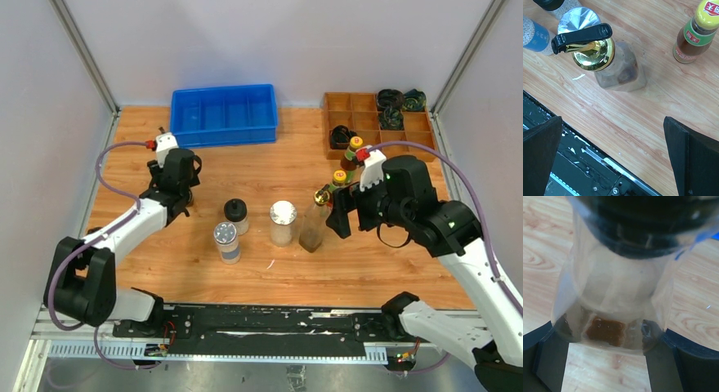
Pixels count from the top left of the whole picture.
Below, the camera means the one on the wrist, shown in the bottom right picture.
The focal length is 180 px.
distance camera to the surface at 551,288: 26 cm
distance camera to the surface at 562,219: 29 cm
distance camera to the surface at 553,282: 27 cm
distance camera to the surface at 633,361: 25 cm
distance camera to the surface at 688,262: 29 cm
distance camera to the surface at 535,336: 9 cm
